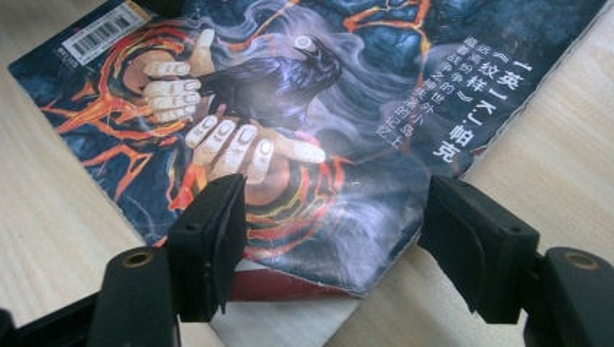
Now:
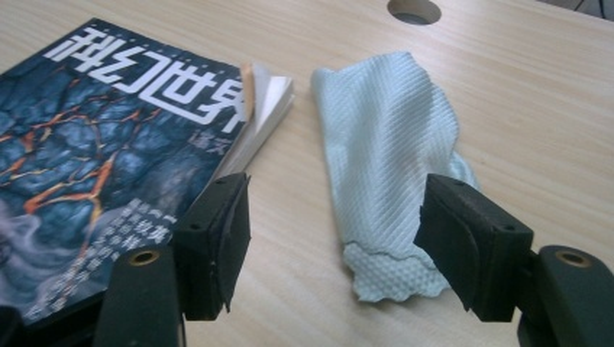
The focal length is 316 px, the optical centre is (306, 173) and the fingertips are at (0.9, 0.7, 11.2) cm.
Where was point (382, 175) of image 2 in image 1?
out of view
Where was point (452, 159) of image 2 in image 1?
out of view
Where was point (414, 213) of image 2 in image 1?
out of view
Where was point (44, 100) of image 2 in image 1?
out of view
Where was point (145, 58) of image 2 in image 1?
out of view
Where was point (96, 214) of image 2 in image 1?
[426, 46]
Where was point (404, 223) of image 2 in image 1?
out of view
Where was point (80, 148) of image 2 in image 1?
out of view
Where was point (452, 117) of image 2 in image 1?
out of view
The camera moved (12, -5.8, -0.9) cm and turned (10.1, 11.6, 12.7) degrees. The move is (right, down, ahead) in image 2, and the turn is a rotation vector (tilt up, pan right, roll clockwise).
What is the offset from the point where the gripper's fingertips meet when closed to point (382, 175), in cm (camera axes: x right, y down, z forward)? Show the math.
Same point in image 1: out of view, so can't triangulate
Depth by eye ≈ 16.4 cm
Right of the camera = (x - centre x) * depth / focal length = (382 - 306) * 16.4 / 316 = 3.9 cm
Down from the camera = (y - centre y) * depth / focal length = (175 - 173) * 16.4 / 316 = 0.1 cm
From the fingertips = (right, down, depth) - fingertips = (3.9, 0.1, 16.4) - (0.9, 0.7, 11.2) = (3.0, -0.6, 5.2) cm
Between the fingers? no
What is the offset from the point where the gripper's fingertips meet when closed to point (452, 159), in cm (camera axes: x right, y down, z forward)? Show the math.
Same point in image 1: out of view, so can't triangulate
Depth by eye ≈ 18.4 cm
Right of the camera = (x - centre x) * depth / focal length = (452 - 306) * 18.4 / 316 = 8.5 cm
Down from the camera = (y - centre y) * depth / focal length = (159 - 173) * 18.4 / 316 = -0.8 cm
From the fingertips = (right, down, depth) - fingertips = (8.5, -0.8, 18.4) - (0.9, 0.7, 11.2) = (7.6, -1.5, 7.2) cm
Between the fingers? no
